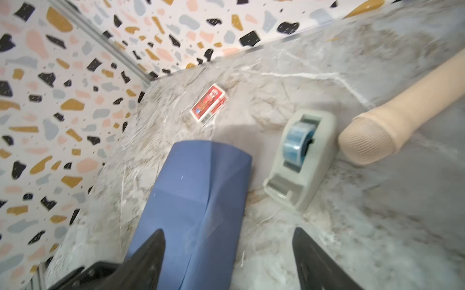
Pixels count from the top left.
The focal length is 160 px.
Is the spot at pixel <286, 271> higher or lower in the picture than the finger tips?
lower

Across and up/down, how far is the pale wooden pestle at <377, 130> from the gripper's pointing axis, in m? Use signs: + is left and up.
(-0.145, 0.027)

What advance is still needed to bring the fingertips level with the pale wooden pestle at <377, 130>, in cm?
8.3

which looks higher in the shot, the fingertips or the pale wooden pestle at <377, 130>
the pale wooden pestle at <377, 130>

